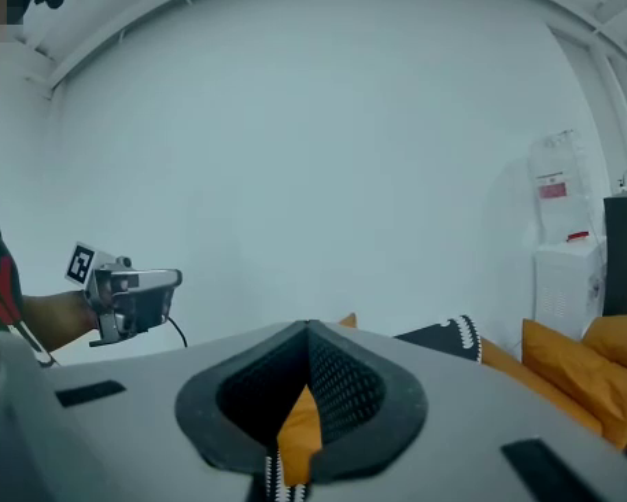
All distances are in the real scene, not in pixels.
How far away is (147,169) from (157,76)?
559 mm

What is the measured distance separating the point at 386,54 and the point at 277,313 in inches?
48.67

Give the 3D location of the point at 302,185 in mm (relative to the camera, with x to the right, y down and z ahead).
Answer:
(-42, -248, 761)

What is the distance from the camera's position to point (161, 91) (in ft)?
2.40

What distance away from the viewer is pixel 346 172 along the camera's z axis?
2.446 ft

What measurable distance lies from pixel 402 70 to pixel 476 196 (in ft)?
2.10

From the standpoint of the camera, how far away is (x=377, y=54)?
0.66 meters

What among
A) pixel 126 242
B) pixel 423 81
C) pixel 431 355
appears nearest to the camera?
pixel 431 355

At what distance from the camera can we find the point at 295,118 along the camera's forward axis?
28.61 inches

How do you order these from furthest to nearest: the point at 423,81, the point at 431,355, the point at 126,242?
the point at 126,242 > the point at 423,81 > the point at 431,355

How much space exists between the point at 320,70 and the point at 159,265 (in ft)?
3.74

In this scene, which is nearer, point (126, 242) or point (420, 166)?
point (420, 166)

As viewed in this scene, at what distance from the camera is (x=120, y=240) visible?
0.84 meters

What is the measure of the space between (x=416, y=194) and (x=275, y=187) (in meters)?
0.56

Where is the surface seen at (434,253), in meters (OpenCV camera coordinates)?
(0.481, 0.018, 0.768)

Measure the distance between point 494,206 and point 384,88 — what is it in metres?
0.70

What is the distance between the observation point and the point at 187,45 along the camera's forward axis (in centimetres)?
68.7

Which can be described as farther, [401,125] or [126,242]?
[126,242]

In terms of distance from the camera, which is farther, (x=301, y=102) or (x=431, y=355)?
(x=301, y=102)

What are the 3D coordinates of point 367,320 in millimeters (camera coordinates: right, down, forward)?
(214, 281, 817)

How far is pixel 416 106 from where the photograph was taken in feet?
2.27

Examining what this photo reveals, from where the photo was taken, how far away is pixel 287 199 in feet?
2.53

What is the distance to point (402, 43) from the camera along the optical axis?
2.109ft
